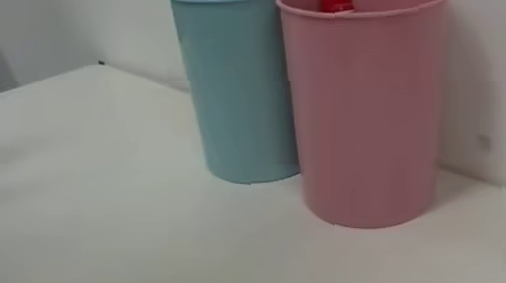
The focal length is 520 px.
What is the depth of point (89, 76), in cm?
104.4
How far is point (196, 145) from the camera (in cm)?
73.5
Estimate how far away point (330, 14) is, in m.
0.426
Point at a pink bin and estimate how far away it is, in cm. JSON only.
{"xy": [366, 104], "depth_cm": 46.3}
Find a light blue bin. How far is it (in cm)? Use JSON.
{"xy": [232, 43], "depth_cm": 53.7}
